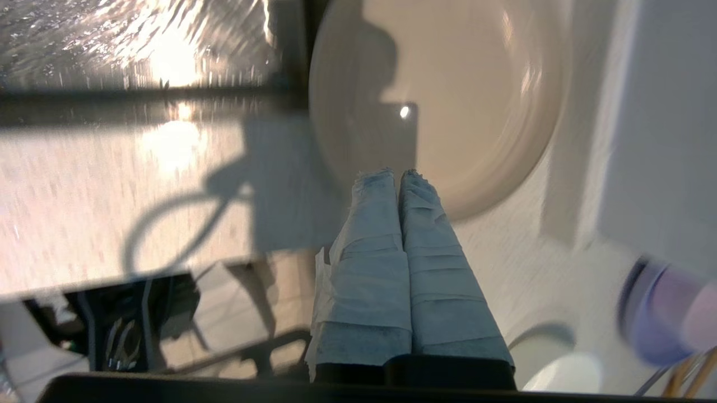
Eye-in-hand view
Camera-to-pixel (368, 134) range?
A: 26.0 cm B: 17.0 cm
Answer: A
pixel (365, 143) further than 10 cm from cam
A: No B: Yes
Answer: B
How far off is pixel (360, 134) from whoever took this picture?
A: 25.8 cm B: 42.3 cm
Answer: A
Measure how far pixel (368, 134) and pixel (360, 134) are from each other.
Answer: 0.6 cm
